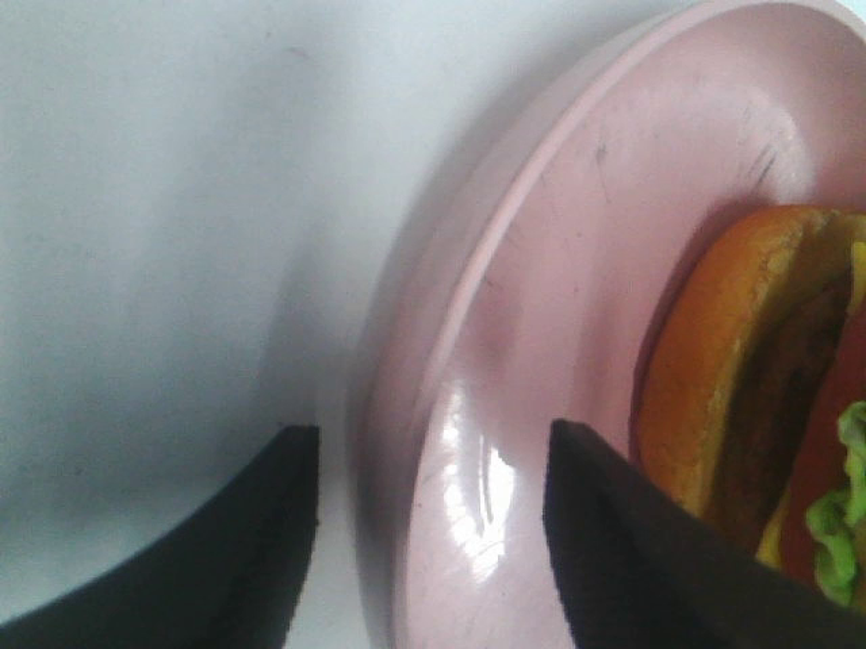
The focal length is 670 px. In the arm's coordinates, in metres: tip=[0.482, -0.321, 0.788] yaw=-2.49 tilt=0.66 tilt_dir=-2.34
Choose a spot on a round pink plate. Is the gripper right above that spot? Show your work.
Round pink plate: at (541, 271)
Spot straight below the gripper: (388, 442)
Offset right in the image ~ 0.045 m
Offset up in the image ~ 0.027 m
Image right, in the arm's axes = (cos(yaw), sin(yaw)) = (cos(-2.49), sin(-2.49)) = (-0.795, -0.606)
Image up, in the arm's axes = (-sin(yaw), cos(yaw)) = (0.606, -0.795)
Move = offset right * image right + offset up * image up = 0.045 * (-0.795, -0.606) + 0.027 * (0.606, -0.795) = (-0.019, -0.049) m
Goal = tip + move = (0.482, -0.321) + (-0.019, -0.049) = (0.463, -0.370) m
Distance to move = sqrt((-0.019)**2 + (-0.049)**2) = 0.053 m
Lined up (within 0.02 m)? 0.053 >= 0.02, so no
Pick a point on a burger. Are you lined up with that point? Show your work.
Burger: at (758, 379)
Spot straight below the gripper: (388, 442)
Offset right in the image ~ 0.083 m
Offset up in the image ~ 0.003 m
Image right, in the arm's axes = (cos(yaw), sin(yaw)) = (cos(-2.49), sin(-2.49)) = (-0.795, -0.606)
Image up, in the arm's axes = (-sin(yaw), cos(yaw)) = (0.606, -0.795)
Move = offset right * image right + offset up * image up = 0.083 * (-0.795, -0.606) + 0.003 * (0.606, -0.795) = (-0.064, -0.053) m
Goal = tip + move = (0.482, -0.321) + (-0.064, -0.053) = (0.418, -0.374) m
Distance to move = sqrt((-0.064)**2 + (-0.053)**2) = 0.083 m
Lined up (within 0.02 m)? 0.083 >= 0.02, so no
